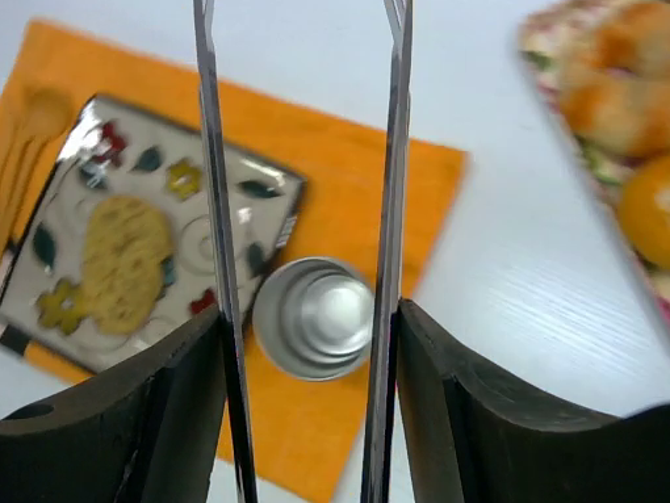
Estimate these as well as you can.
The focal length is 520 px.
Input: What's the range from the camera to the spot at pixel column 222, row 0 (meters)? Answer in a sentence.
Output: From the viewpoint of this photo, the spot at pixel column 222, row 0 is 0.440 meters away.
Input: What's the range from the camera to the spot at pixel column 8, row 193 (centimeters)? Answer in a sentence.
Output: The distance from the camera to the spot at pixel column 8, row 193 is 45.6 centimeters.
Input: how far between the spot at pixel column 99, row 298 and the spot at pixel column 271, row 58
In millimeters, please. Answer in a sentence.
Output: The segment joining the spot at pixel column 99, row 298 and the spot at pixel column 271, row 58 has a length of 237 millimeters.
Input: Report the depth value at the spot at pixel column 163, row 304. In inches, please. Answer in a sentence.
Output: The spot at pixel column 163, row 304 lies at roughly 16.3 inches from the camera.
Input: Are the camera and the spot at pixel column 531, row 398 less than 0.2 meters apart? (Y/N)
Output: Y
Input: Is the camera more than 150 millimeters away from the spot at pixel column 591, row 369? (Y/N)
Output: Y
